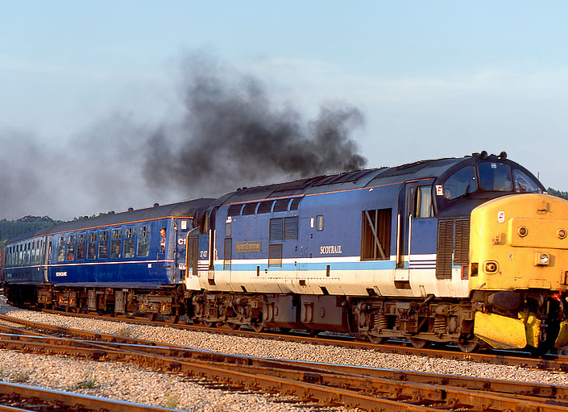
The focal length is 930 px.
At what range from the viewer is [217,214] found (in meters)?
25.1

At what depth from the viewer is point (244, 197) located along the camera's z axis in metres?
24.5

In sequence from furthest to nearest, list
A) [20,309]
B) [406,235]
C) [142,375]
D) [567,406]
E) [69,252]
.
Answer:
[20,309]
[69,252]
[406,235]
[142,375]
[567,406]

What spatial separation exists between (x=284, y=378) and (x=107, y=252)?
1909cm

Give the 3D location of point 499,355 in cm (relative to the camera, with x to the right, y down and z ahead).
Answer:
(395, 276, 1742)

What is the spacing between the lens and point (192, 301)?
2734cm

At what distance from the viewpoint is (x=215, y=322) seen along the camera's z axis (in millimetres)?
26058

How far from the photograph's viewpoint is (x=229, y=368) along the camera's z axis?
1500cm

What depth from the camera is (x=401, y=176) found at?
18.7 m

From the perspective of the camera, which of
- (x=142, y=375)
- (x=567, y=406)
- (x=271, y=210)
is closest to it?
(x=567, y=406)

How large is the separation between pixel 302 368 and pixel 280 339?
636 centimetres

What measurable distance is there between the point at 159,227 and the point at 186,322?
9.74ft

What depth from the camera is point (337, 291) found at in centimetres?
2005

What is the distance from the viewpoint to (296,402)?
1227 cm

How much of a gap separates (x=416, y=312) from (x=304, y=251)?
3.59m

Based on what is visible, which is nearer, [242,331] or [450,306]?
[450,306]

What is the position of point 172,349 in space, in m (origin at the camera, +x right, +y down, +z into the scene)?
(-2.15, 2.78, 17.90)

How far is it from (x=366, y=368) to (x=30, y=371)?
6.15 meters

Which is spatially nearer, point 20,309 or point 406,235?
point 406,235

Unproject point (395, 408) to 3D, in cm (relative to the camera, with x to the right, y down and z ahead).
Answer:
(132, 240, 1114)

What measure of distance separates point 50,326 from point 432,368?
44.9ft

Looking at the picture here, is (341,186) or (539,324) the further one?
(341,186)

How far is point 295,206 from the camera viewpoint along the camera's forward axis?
2181cm
